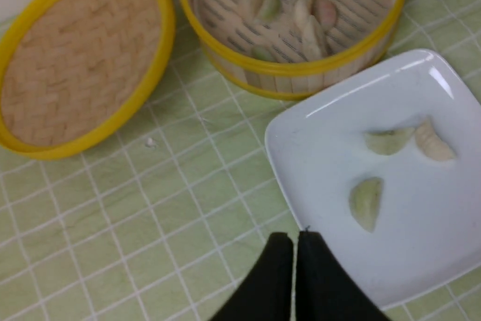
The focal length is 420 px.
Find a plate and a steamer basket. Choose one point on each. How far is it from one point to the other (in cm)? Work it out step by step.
Plate: pixel (462, 205), depth ≈ 44.4 cm
Steamer basket: pixel (290, 80), depth ≈ 45.5 cm
Difference across the image ≈ 22.5 cm
Depth difference = 45.5 - 44.4 = 1.1 cm
Total distance = √(difference across the image² + depth difference²) = √(22.5² + 1.1²) = 22.5 cm
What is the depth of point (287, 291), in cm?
8.9
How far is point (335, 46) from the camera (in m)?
0.489
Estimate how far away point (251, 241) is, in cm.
45.1
